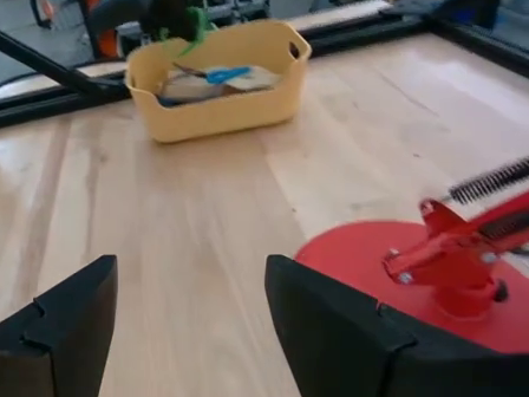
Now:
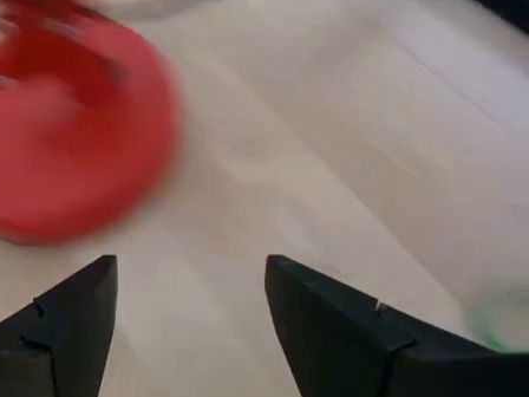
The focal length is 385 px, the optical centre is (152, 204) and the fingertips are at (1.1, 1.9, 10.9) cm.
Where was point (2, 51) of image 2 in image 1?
[423, 261]
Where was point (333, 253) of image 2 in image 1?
out of view
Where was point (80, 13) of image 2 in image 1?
[515, 252]
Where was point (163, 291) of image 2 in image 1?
out of view
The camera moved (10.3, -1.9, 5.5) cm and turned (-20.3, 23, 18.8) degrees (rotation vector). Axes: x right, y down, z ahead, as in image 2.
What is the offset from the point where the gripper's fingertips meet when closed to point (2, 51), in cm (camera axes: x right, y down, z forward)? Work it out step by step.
In image 1: (423, 261)
Lens distortion: small
Without the rotation = (423, 261) rotated by (20.3, -23, -18.8) degrees = (225, 69)
Shift in x = 225 − 2 = 223 px
Pixels from centre = 225 − 152 = 73 px
Depth = (focal length × move right − pixels from centre × move ahead) / shift = (385 × 10.3 − 73 × 5.5) / 223 = (3965.5 − 401.5) / 223 = 3564 / 223 = 16.0 cm
Right of the camera = (x − centre x) × depth / focal length = (2 − 152) × 16.0 / 385 = -6.2 cm
Down from the camera = (y − centre y) × depth / focal length = (51 − 204) × 16.0 / 385 = -6.4 cm
From the fingertips = (right, down, depth) − fingertips = (-6.2, -6.4, 16.0) − (1.1, 1.9, 10.9) = (-7.3, -8.3, 5.1) cm
Between the fingers? no
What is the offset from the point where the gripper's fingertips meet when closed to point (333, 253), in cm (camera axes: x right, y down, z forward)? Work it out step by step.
In image 1: out of view, so can't triangulate
Depth ≈ 19.3 cm
Right of the camera = (x − centre x) × depth / focal length = (333 − 152) × 19.3 / 385 = 9.1 cm
Down from the camera = (y − centre y) × depth / focal length = (253 − 204) × 19.3 / 385 = 2.5 cm
From the fingertips = (right, down, depth) − fingertips = (9.1, 2.5, 19.3) − (1.1, 1.9, 10.9) = (8.0, 0.6, 8.4) cm
Between the fingers? no
